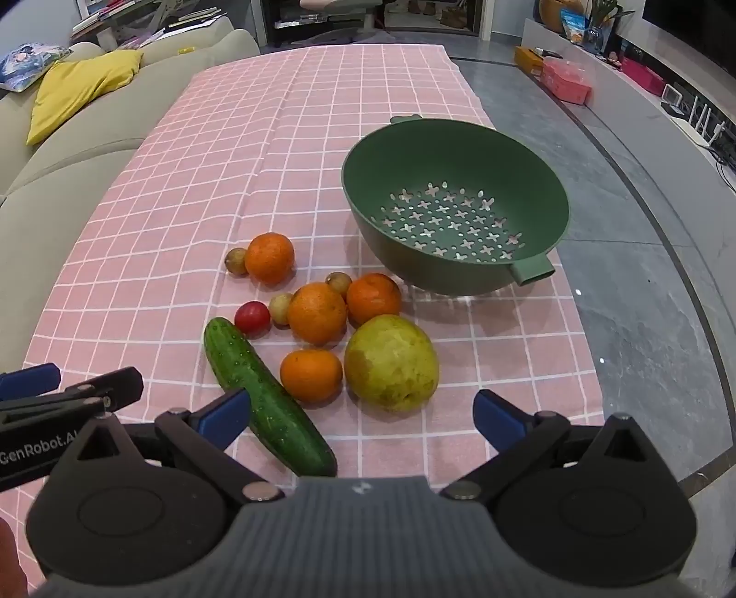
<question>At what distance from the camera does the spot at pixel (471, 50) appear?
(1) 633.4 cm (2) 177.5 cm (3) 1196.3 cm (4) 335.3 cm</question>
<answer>2</answer>
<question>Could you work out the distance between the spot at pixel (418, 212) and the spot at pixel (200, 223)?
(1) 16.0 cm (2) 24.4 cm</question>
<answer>2</answer>
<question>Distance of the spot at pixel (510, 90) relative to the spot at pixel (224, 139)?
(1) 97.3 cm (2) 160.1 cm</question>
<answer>2</answer>
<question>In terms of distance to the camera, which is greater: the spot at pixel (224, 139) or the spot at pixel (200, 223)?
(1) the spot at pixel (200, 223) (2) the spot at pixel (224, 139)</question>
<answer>2</answer>
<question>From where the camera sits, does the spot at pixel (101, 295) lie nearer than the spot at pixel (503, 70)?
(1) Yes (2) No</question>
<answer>1</answer>
